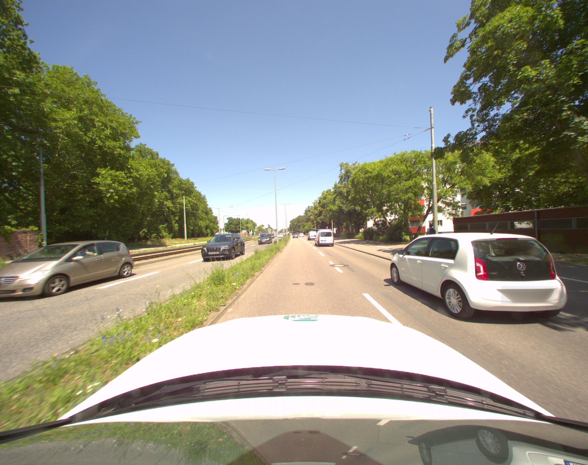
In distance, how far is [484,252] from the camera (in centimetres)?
337

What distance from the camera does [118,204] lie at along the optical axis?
26.1m

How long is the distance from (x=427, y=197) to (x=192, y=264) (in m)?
17.9

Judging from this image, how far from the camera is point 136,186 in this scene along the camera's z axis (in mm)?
26322

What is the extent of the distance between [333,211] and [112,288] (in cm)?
4382

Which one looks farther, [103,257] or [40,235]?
[40,235]

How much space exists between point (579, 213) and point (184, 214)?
6121cm

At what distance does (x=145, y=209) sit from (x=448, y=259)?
39.0 meters

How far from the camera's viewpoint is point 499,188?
24229mm

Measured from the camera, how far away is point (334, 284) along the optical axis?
6.50 m

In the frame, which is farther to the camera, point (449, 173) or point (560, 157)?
point (449, 173)

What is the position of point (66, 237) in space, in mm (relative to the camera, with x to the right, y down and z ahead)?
(-33968, 857, 32255)

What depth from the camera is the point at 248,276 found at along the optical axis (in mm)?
7056

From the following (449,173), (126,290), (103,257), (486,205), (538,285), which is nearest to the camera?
(538,285)

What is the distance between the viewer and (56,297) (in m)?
6.11

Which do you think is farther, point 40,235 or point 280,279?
point 40,235

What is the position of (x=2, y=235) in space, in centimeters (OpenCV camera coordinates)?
(-2210, 29, 1647)

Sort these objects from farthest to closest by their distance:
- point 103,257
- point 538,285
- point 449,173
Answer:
1. point 449,173
2. point 103,257
3. point 538,285

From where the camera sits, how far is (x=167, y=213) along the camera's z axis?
50.5 metres

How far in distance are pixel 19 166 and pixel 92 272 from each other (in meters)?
19.1

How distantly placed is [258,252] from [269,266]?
3.66m

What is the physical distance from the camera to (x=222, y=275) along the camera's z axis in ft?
19.5

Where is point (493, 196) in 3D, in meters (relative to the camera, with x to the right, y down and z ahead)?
(22.76, -3.92, 25.55)
